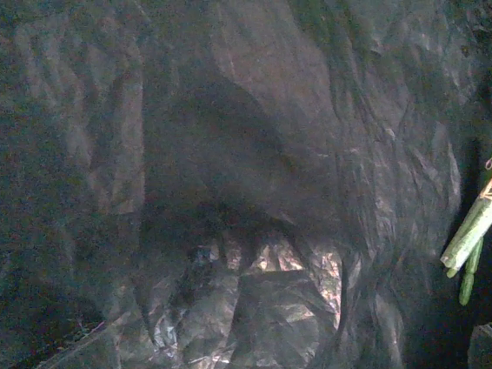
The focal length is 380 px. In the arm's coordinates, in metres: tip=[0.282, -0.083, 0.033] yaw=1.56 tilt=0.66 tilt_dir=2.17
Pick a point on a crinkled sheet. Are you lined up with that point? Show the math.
Crinkled sheet: at (113, 109)
Spot straight below the gripper: (246, 311)
Offset right in the image ~ -0.037 m
Offset up in the image ~ 0.060 m
Image right, in the arm's axes = (cos(yaw), sin(yaw)) = (cos(1.56), sin(1.56)) = (0.011, 1.000)
Image up, in the arm's axes = (-sin(yaw), cos(yaw)) = (-1.000, 0.011)
Move = offset right * image right + offset up * image up = -0.037 * (0.011, 1.000) + 0.060 * (-1.000, 0.011) = (-0.060, -0.036) m
Goal = tip + move = (0.282, -0.083) + (-0.060, -0.036) = (0.222, -0.119) m
Length of the move = sqrt((-0.060)**2 + (-0.036)**2) = 0.070 m
Lined up (within 0.02 m)? 0.070 >= 0.02, so no
